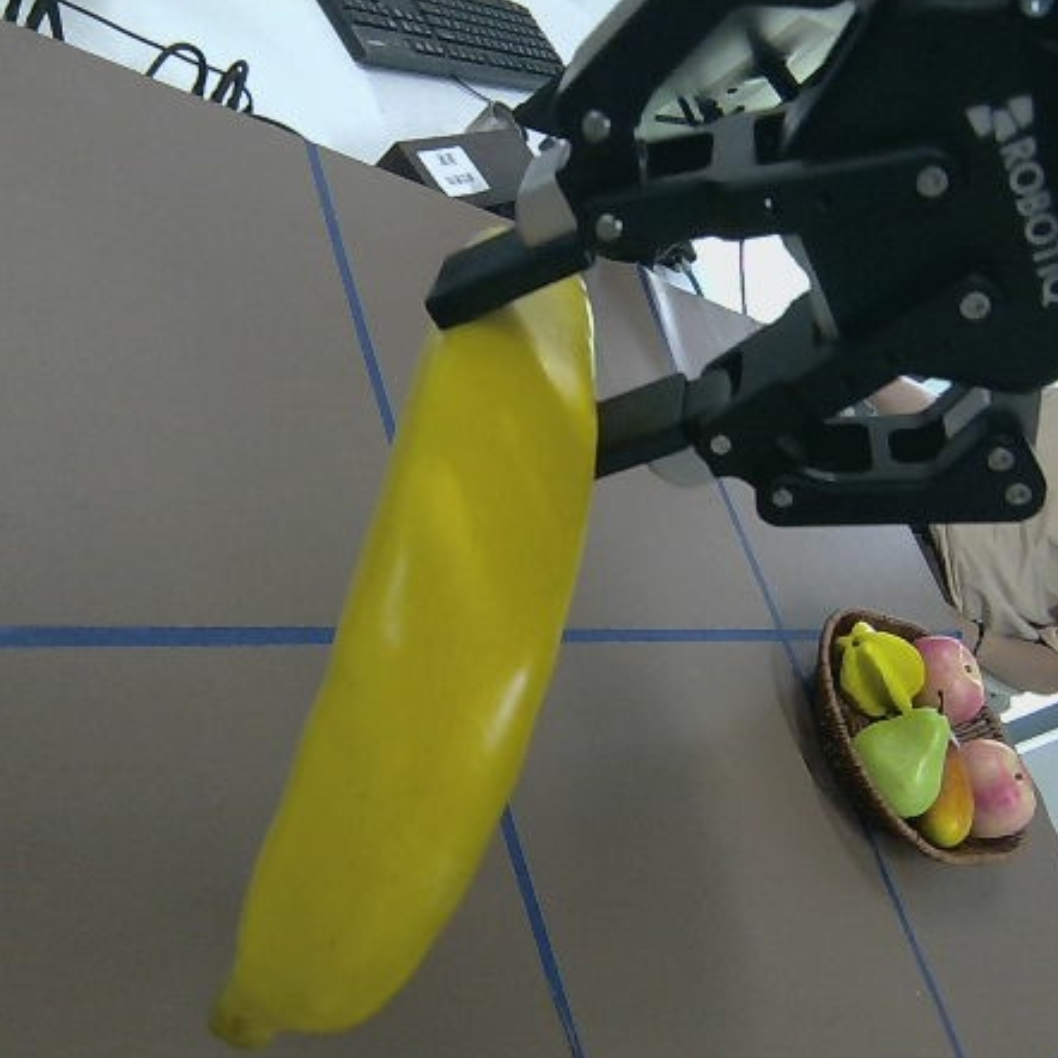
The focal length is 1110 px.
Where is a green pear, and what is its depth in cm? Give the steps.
Pixel: (903, 748)
Opposite edges: (892, 719), (933, 800)
Size in pixels = sqrt((933 - 892)**2 + (800 - 719)**2) = 91 px
True size ~ 6.8 cm
Distance from the camera = focal length * true size / size in pixels = 1110 * 6.8 / 91 = 82.9 cm
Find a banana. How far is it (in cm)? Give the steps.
Pixel: (415, 743)
Opposite edges: (335, 639), (540, 706)
Size in pixels = sqrt((540 - 335)**2 + (706 - 639)**2) = 216 px
True size ~ 4.2 cm
Distance from the camera = focal length * true size / size in pixels = 1110 * 4.2 / 216 = 21.6 cm
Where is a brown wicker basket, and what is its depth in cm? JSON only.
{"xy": [838, 719], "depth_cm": 88.0}
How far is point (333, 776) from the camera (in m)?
0.202
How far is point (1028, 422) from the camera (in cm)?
24.2
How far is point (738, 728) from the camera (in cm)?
84.7
